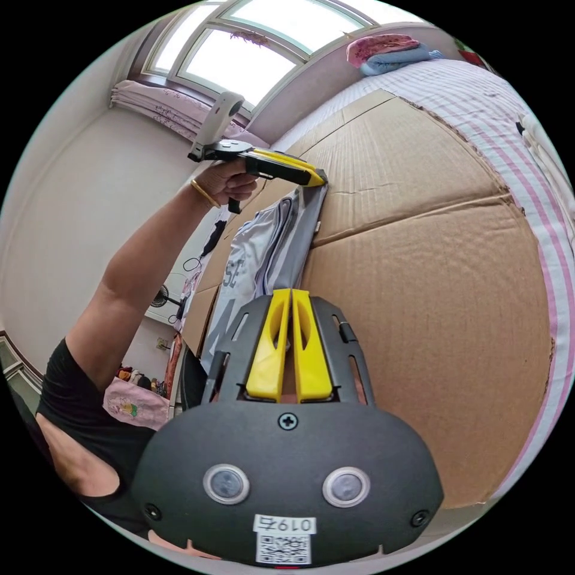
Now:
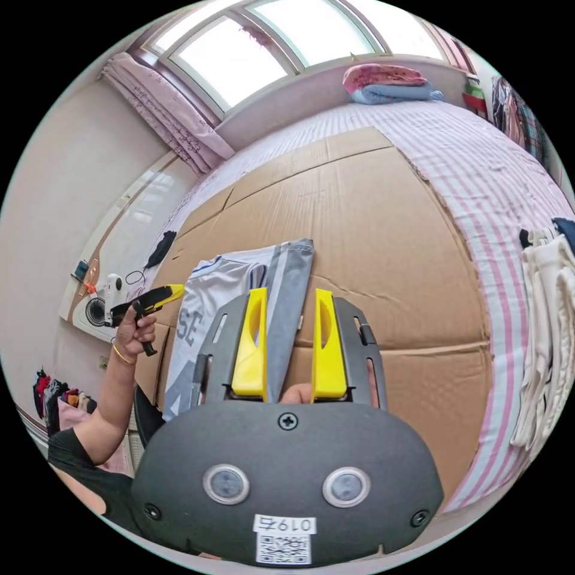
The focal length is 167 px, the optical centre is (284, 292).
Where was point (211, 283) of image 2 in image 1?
[251, 233]
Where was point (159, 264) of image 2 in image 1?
[213, 249]
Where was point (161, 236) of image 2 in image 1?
[213, 227]
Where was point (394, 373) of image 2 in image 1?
[409, 237]
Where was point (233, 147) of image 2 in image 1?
[267, 141]
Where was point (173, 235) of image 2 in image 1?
[224, 223]
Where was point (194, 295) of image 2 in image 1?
[239, 248]
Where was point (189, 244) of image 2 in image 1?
[237, 223]
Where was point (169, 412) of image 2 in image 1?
[207, 355]
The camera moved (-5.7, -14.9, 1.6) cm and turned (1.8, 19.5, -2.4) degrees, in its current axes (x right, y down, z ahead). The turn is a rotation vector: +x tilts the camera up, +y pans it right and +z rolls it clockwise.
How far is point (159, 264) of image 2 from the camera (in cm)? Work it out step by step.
In image 1: (213, 249)
Lens distortion: too large to triangulate
Estimated depth: about 105.7 cm
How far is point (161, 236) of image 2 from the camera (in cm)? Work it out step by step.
In image 1: (213, 227)
Lens distortion: too large to triangulate
Estimated depth: about 137.6 cm
